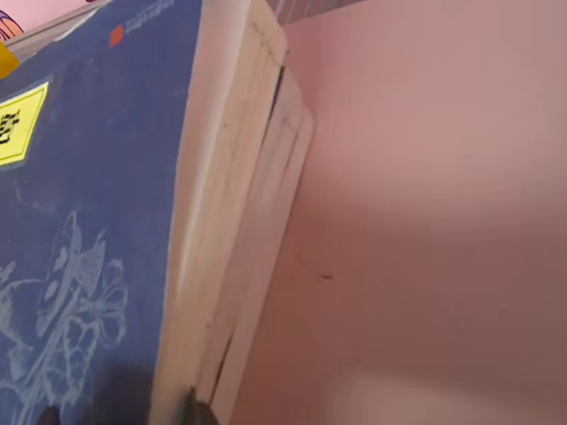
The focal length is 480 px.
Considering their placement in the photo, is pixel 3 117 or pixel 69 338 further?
pixel 3 117

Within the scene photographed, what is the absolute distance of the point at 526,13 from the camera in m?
0.157

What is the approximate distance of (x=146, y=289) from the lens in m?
0.092

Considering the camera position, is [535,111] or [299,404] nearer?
[299,404]

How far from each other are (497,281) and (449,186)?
25 mm

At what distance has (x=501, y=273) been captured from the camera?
11.9cm

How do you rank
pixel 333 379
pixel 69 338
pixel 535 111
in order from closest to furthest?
pixel 69 338 → pixel 333 379 → pixel 535 111

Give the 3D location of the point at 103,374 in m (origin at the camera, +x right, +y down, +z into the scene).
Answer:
(-0.034, 0.029, 0.089)

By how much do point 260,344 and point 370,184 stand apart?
0.164ft

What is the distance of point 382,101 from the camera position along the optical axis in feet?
0.524

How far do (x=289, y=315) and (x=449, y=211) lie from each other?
0.142 feet

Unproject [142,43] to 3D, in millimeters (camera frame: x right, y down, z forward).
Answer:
(-37, -42, 121)

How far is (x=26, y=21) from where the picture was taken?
1.421 ft

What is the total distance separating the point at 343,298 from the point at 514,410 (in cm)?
3.6

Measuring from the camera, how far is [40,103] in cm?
14.3

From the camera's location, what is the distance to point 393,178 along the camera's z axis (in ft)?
0.467

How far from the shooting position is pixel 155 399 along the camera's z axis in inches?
3.37

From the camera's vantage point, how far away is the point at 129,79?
0.119 metres

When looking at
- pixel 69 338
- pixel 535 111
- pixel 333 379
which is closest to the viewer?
pixel 69 338

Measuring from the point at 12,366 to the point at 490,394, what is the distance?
97mm

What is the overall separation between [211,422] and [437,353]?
0.048 meters

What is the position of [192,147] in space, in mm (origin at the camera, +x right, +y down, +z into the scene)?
(-20, -13, 104)

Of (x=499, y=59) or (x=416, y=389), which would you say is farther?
(x=499, y=59)
